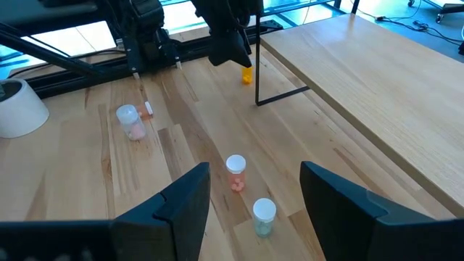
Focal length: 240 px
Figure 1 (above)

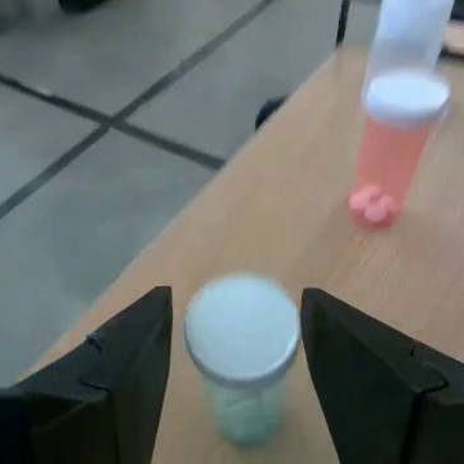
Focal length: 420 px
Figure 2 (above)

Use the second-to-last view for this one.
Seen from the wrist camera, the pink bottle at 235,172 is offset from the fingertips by 12 mm to the left.
